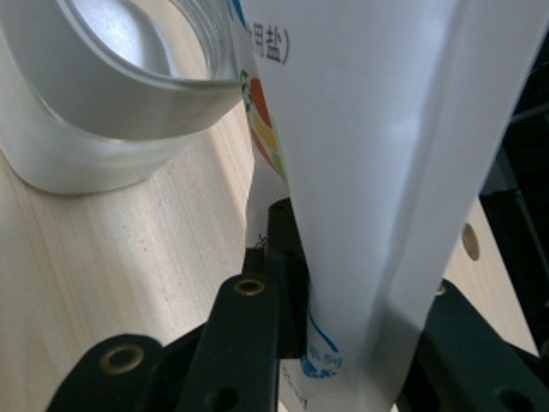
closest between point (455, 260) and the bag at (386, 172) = The bag at (386, 172)
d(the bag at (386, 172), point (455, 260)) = 0.41 m
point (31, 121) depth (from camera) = 0.13 m
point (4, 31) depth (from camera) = 0.11 m
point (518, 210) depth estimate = 1.30 m
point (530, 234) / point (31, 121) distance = 1.58 m
